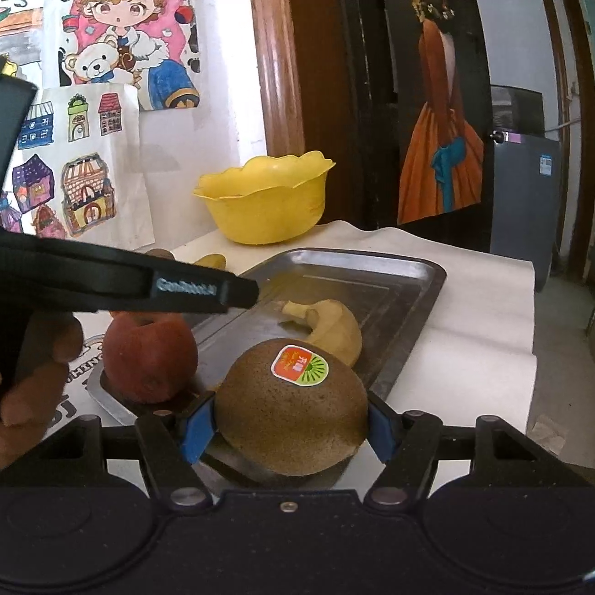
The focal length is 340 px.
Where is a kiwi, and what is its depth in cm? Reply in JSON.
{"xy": [296, 430], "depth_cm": 10.7}
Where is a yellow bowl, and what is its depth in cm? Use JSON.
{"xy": [273, 199], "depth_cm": 41.7}
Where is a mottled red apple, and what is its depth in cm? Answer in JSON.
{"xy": [148, 352], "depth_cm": 19.5}
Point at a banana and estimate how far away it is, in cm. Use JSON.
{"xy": [337, 333], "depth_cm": 21.7}
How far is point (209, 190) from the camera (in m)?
0.519
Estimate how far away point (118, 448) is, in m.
0.079
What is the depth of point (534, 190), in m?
1.293
